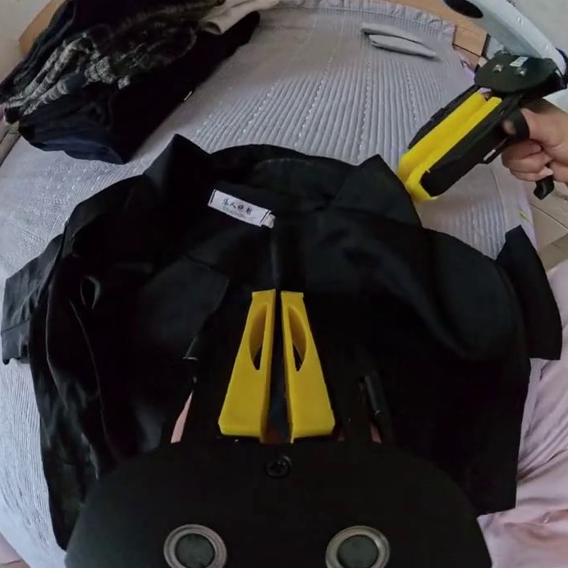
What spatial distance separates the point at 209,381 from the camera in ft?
0.24

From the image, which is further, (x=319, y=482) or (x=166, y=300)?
(x=166, y=300)

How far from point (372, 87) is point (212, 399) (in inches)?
16.24

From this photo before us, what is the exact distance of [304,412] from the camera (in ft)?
0.21

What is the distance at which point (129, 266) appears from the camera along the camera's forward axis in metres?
0.16

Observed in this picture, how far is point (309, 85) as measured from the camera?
266 mm

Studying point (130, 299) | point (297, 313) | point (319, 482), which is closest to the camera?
point (319, 482)

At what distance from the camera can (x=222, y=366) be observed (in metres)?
0.08

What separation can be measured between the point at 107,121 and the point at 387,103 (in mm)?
382

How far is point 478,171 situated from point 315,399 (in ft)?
1.05

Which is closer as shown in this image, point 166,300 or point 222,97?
point 166,300

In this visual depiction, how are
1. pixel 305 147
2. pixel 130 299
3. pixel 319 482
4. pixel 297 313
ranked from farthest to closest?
pixel 305 147 → pixel 130 299 → pixel 297 313 → pixel 319 482

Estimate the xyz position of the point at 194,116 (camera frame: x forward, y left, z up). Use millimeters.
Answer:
(271, 131, 245)

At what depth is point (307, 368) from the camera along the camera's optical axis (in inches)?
3.11

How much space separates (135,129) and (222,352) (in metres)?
0.35

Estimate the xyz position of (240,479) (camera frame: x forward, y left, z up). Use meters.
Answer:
(0.042, 0.010, -0.046)

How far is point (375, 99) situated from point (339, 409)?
365mm

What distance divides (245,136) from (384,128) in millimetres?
169

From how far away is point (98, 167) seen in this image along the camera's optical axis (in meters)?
0.27

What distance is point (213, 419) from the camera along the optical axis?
2.40 inches

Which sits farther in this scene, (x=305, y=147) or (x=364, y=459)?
(x=305, y=147)

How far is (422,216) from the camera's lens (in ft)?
0.63

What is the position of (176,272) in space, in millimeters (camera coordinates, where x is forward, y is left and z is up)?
(173, 86, 10)
